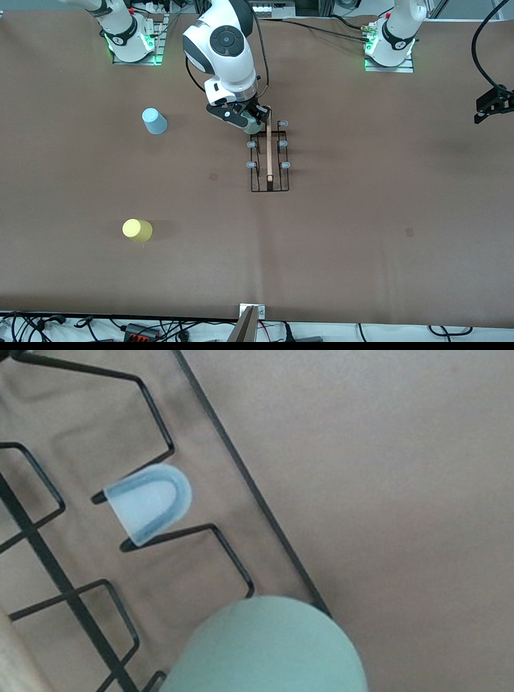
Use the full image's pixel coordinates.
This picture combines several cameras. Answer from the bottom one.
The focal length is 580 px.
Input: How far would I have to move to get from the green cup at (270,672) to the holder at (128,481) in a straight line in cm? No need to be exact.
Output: About 7 cm.
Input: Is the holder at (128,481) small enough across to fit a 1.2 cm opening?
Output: No.
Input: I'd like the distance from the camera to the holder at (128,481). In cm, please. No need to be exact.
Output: About 18 cm.
